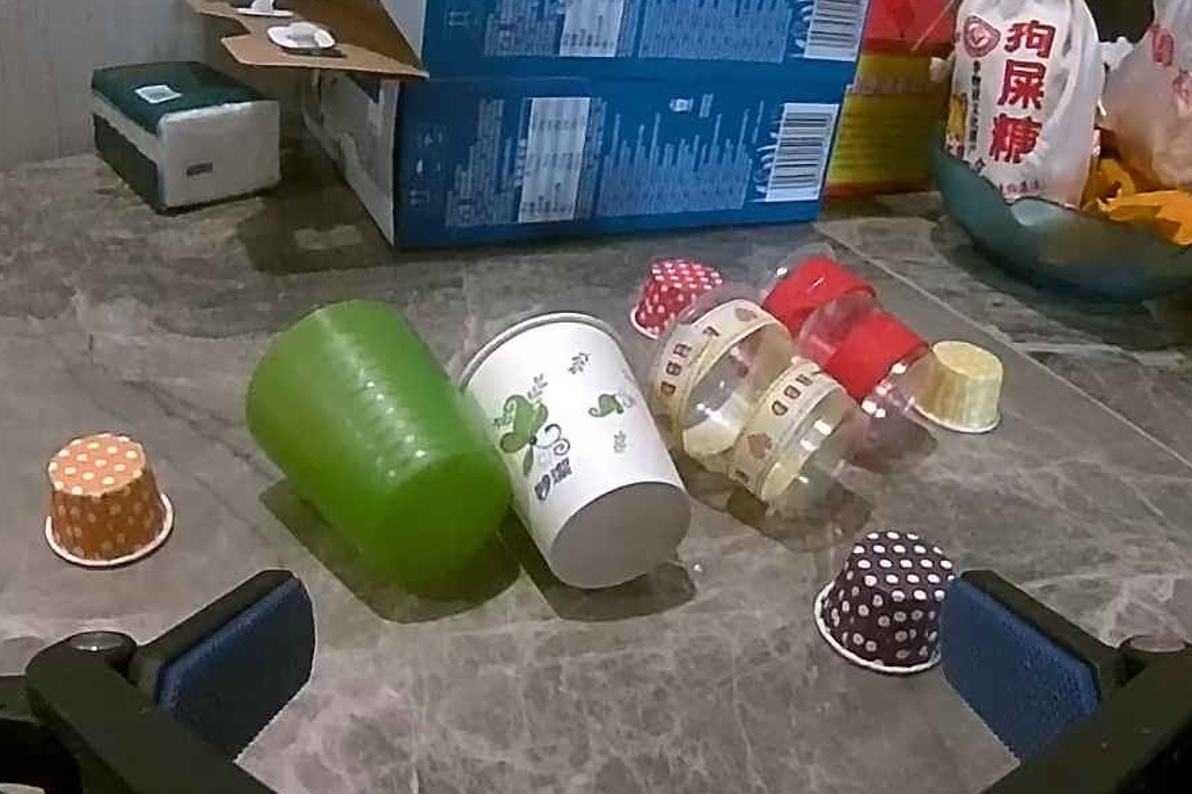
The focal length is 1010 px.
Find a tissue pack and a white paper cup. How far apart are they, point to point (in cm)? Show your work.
Tissue pack: pixel (186, 136), depth ≈ 55.0 cm
White paper cup: pixel (579, 468), depth ≈ 31.5 cm
Offset in the image plane ≈ 29.5 cm
Depth offset = 55.0 - 31.5 = 23.5 cm
Straight-line distance = sqrt(offset in the image plane^2 + depth offset^2) = sqrt(29.5^2 + 23.5^2) = 37.7 cm
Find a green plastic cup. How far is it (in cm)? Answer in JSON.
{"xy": [375, 447], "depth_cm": 30.7}
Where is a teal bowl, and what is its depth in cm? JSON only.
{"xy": [1070, 231], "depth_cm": 56.9}
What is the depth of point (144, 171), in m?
0.568
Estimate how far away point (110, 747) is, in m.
0.073
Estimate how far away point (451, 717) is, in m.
0.280
